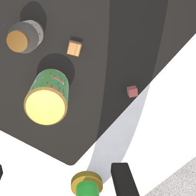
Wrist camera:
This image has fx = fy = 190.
**Question:** Teleop check — nudging the hand 10 centimetres forward, would it still be short of the bottle?
[1] No
[2] Yes
**Answer:** [2]

**Question:** remaining fingertip advance to the can?
[1] 13.1 centimetres
[2] 27.9 centimetres
[3] 8.9 centimetres
[4] 19.1 centimetres
**Answer:** [4]

**Question:** Is the can further left than the gripper is?
[1] No
[2] Yes
**Answer:** [2]

**Question:** What is the current distance between the fingertips and the cube seen at (74, 48)?
[1] 66.3 centimetres
[2] 42.9 centimetres
[3] 27.8 centimetres
**Answer:** [3]

**Question:** Along the gripper's own up/down axis, how far is the bottle from the gripper's pointing line?
[1] 5.5 centimetres up
[2] 5.5 centimetres down
**Answer:** [1]

**Question:** Right or left: which way to slide the gripper toward the bottle?
[1] right
[2] left
**Answer:** [2]

